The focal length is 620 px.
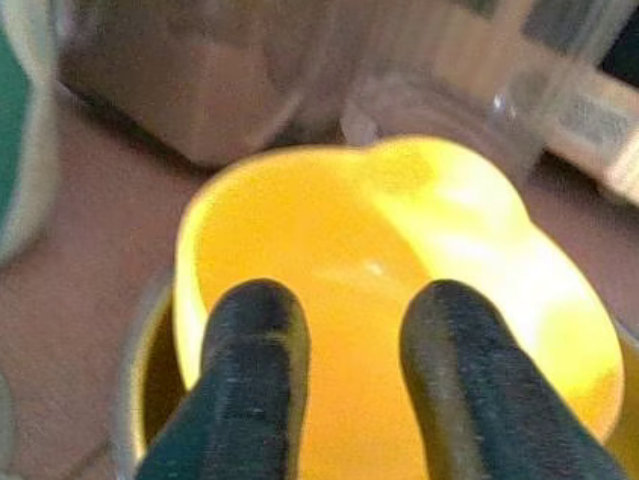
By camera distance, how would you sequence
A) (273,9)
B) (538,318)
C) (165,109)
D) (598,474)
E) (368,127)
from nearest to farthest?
(598,474) → (538,318) → (273,9) → (165,109) → (368,127)

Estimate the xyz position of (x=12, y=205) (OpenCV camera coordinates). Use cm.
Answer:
(-8.4, -0.9, 16.5)

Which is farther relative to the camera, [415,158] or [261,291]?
[415,158]

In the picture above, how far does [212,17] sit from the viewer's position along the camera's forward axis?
0.20 meters

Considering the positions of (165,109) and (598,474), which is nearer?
(598,474)

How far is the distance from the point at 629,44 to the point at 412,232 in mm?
143

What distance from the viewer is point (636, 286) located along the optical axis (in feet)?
0.86

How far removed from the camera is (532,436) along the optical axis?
2.44 inches

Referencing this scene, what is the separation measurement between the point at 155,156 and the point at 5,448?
134 millimetres

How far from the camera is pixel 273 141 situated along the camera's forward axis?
0.766 ft

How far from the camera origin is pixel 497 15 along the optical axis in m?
0.23

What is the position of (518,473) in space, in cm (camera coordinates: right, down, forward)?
(2.0, 2.3, 5.9)

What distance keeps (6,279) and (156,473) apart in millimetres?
152

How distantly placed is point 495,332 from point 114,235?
0.16m

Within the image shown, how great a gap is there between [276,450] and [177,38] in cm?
18.0

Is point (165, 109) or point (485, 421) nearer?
point (485, 421)

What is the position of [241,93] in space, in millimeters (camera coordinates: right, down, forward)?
(-27, -51, 213)

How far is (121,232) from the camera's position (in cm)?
21.5

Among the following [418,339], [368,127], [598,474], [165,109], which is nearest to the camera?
[598,474]

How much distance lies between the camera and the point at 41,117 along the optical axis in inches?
6.19

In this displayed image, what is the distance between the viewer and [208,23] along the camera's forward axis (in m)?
0.20

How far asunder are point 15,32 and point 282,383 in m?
0.11

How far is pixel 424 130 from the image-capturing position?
262 millimetres
